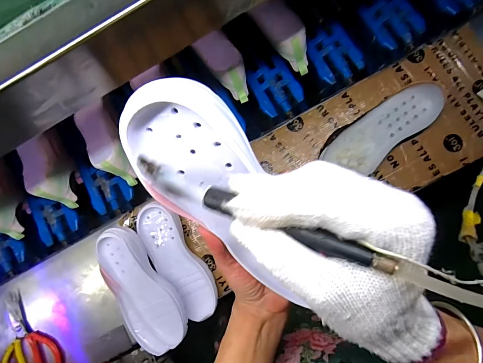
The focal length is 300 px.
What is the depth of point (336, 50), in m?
0.611
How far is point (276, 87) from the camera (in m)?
0.619
